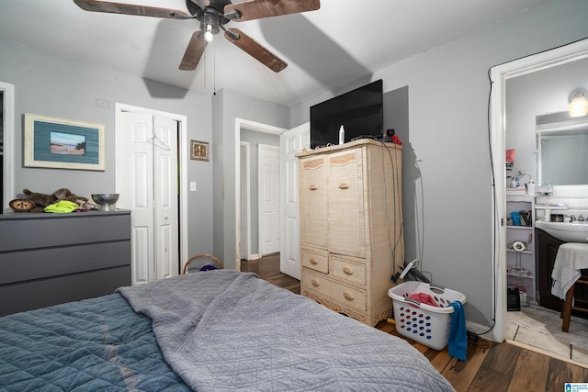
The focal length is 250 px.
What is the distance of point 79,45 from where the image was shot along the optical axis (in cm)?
224

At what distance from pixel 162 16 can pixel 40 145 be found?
1847 mm

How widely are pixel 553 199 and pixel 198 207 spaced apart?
13.5 ft

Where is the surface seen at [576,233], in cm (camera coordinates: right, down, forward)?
(250, 33, 220)

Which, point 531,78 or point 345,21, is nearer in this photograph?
point 345,21

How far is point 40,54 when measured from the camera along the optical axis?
7.55 ft

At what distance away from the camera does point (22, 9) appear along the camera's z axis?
1795 mm

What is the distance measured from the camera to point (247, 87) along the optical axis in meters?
3.15

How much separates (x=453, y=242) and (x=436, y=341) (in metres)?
0.82

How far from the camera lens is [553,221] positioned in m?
2.64

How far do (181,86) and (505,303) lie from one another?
3.93m

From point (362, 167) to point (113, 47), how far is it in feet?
8.16

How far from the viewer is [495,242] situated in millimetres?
1945

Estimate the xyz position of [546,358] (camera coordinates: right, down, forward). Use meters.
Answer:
(1.75, 1.13, 1.73)

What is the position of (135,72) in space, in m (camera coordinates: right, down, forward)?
(-1.73, -1.35, 2.71)

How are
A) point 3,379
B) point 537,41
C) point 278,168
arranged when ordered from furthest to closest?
point 278,168
point 537,41
point 3,379

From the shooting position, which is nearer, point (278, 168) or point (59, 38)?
point (59, 38)

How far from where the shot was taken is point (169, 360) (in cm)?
76

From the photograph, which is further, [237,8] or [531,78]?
[531,78]

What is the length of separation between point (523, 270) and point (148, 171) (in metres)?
4.32

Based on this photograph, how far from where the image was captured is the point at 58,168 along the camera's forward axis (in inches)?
93.0

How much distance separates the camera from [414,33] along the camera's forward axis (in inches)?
82.2

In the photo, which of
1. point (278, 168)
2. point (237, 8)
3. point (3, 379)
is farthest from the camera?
point (278, 168)
